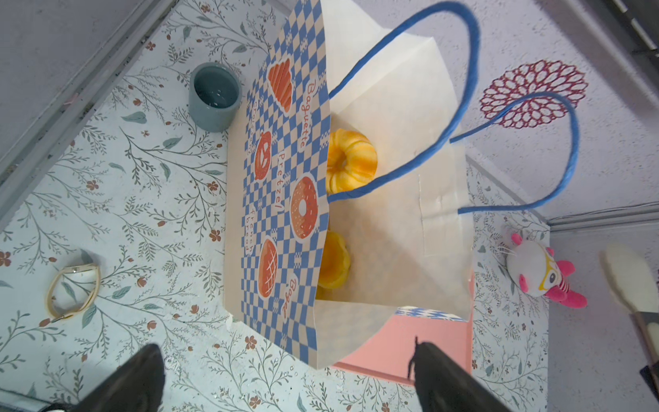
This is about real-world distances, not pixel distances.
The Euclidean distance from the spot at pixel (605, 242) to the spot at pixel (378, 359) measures 78 centimetres.
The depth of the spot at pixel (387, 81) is 35 centimetres.
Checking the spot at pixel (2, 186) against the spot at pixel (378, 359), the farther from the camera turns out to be the spot at pixel (378, 359).
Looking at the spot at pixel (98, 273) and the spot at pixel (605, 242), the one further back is the spot at pixel (605, 242).
